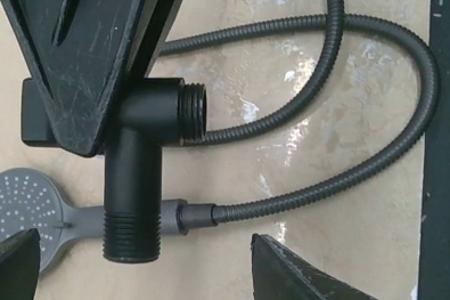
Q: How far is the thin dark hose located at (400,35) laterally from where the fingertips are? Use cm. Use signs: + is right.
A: 19.4
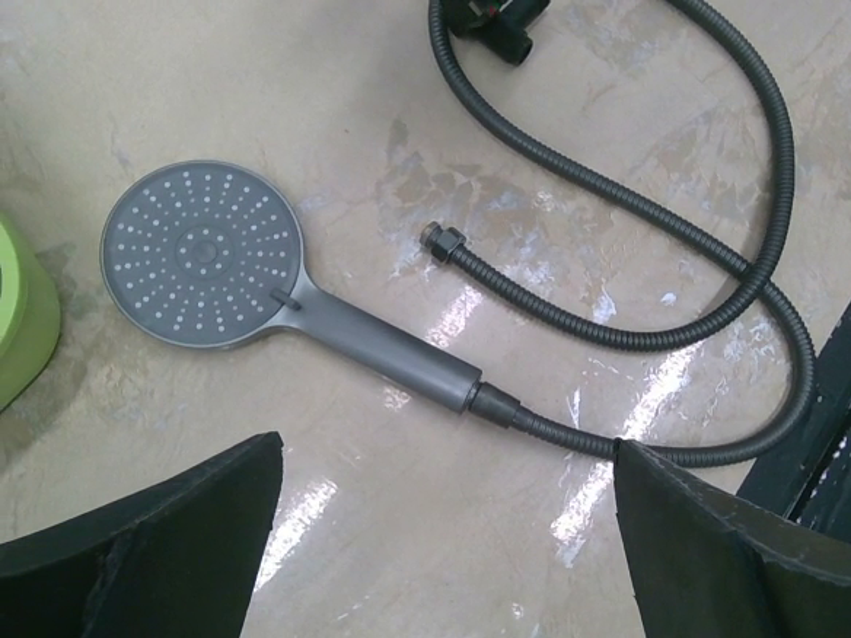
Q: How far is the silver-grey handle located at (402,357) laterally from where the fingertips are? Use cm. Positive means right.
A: -3.5
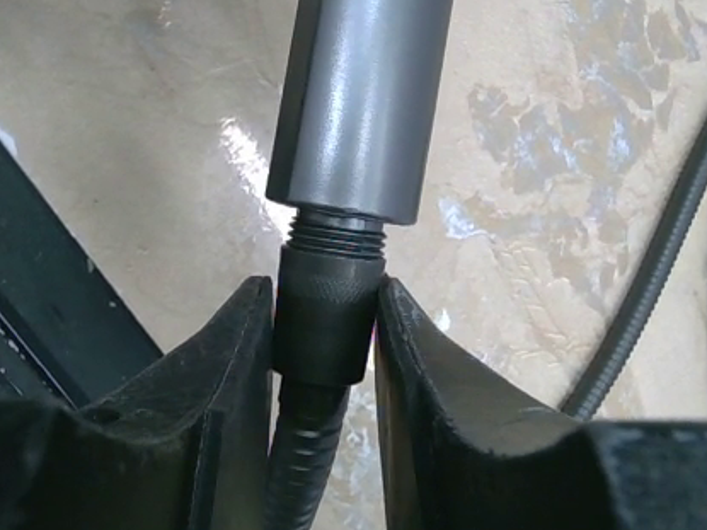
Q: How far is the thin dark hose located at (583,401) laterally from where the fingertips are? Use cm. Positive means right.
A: 12.7
